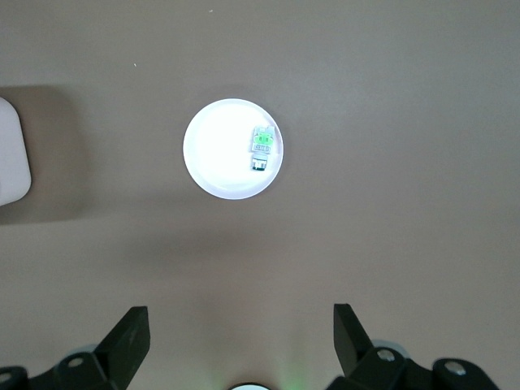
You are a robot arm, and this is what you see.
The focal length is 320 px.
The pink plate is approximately 18 cm in width.
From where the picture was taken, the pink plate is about 59 cm away.
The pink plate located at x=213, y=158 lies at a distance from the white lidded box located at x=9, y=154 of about 35 cm.
